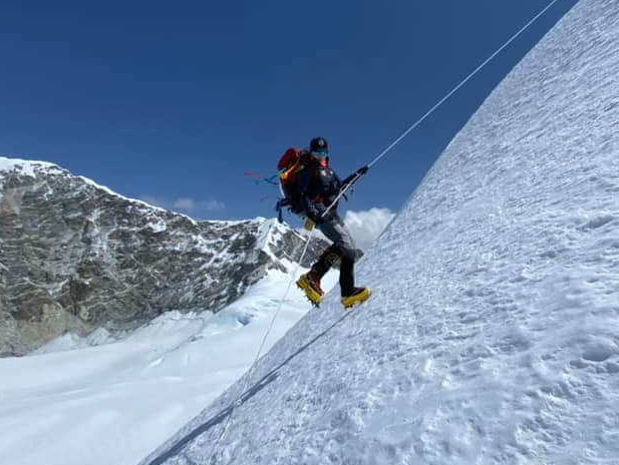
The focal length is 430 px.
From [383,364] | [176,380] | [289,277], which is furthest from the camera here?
[289,277]

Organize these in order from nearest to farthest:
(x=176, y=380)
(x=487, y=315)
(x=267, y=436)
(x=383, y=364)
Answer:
(x=487, y=315) < (x=383, y=364) < (x=267, y=436) < (x=176, y=380)

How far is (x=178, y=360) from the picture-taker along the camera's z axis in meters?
50.9

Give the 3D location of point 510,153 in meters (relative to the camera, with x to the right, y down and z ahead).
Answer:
(3.39, -1.33, 6.76)

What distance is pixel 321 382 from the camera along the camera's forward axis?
4844 mm

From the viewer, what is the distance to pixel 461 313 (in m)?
3.78

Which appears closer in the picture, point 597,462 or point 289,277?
point 597,462

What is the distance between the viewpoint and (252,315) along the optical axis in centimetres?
6296

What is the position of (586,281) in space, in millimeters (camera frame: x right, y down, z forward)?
(1894, 340, 2749)

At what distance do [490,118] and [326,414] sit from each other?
839 cm

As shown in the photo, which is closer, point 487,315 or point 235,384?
point 487,315

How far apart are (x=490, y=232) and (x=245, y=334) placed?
164 feet

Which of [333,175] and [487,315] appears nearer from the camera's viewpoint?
[487,315]

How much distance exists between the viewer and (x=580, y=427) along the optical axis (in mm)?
2014

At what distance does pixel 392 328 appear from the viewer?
4.69m

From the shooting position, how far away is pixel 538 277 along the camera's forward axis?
328 cm

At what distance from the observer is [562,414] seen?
2144 mm

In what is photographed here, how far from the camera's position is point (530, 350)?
2.64 metres

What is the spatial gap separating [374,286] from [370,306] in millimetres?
874

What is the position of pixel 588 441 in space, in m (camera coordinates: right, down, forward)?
(1.30, 0.97, 1.93)

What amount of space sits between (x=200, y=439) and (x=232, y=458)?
199cm

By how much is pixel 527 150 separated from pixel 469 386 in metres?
4.73

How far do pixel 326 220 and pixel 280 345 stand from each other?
378 cm
